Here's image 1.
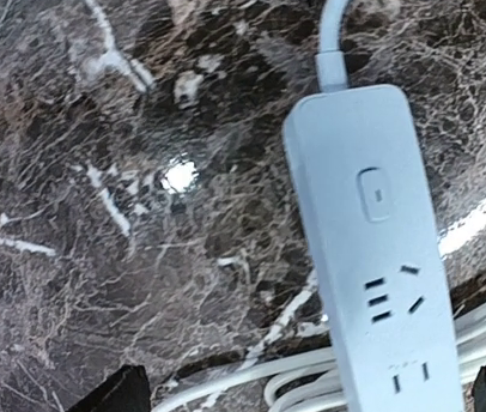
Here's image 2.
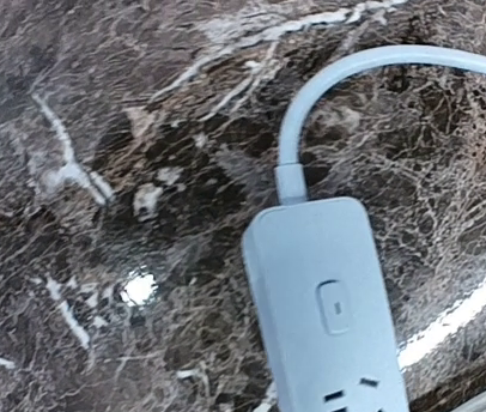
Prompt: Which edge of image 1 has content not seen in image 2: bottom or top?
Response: Bottom

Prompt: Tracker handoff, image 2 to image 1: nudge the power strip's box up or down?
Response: Up

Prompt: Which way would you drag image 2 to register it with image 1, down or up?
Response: Up

